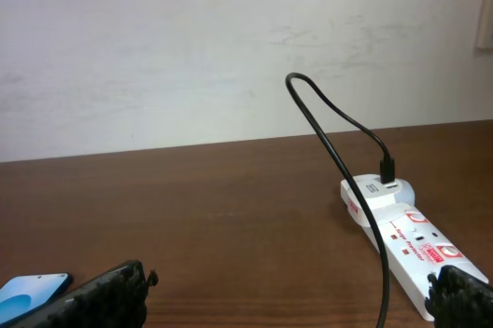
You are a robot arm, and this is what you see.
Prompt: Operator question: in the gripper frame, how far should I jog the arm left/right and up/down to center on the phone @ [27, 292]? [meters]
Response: It's 0.280 meters left and 0.180 meters down in the gripper's frame.

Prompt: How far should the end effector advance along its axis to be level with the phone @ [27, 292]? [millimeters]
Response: Roughly 159 millimeters ahead of the tips.

